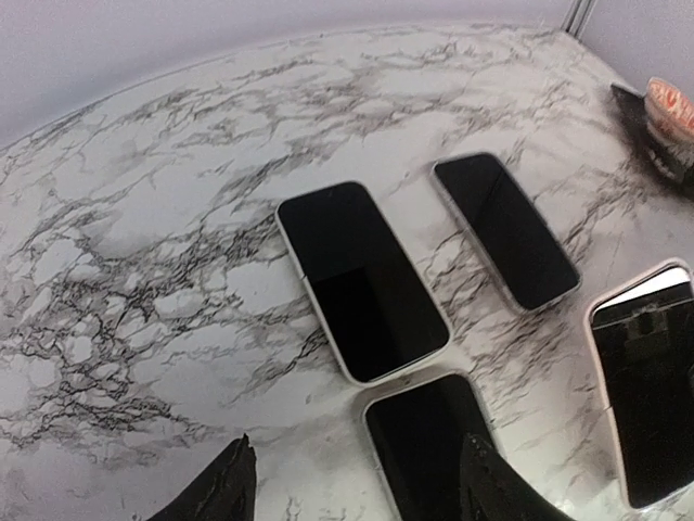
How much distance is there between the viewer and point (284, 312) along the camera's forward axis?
24.4 centimetres

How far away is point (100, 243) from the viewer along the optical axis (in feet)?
0.863

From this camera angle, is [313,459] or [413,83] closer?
[313,459]

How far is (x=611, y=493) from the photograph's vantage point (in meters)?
0.183

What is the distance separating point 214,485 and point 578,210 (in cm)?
35.5

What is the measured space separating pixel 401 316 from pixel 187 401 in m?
0.151

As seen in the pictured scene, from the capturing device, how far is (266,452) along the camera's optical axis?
0.652 feet

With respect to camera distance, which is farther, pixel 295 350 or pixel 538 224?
pixel 538 224

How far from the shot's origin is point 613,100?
0.420 metres

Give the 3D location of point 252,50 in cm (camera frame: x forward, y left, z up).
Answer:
(41.3, 13.4, 28.7)

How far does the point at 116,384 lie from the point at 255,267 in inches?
5.27

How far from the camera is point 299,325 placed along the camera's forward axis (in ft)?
0.786

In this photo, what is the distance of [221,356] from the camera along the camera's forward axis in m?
0.226

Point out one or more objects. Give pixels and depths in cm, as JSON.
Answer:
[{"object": "white phone", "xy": [651, 380], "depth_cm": 14.8}]

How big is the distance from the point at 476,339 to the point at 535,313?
0.179ft

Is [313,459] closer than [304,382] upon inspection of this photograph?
Yes

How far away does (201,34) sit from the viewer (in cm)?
38.9

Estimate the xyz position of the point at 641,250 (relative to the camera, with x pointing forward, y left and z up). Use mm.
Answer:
(285, -284, 18)
